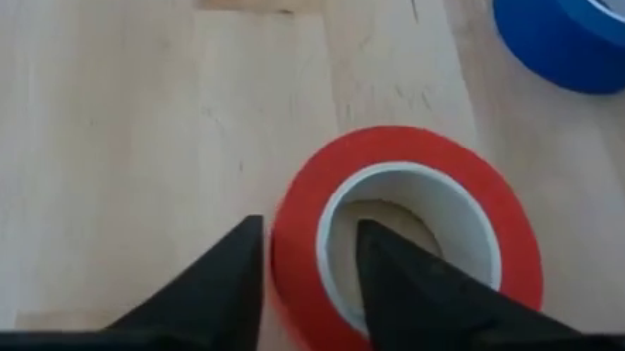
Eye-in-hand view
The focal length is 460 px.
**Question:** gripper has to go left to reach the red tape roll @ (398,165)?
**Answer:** no

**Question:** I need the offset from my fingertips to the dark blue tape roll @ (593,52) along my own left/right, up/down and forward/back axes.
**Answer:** right 9.0 centimeters, up 3.8 centimeters and forward 4.7 centimeters

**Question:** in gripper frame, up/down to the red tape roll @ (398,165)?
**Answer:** up 1.7 centimeters

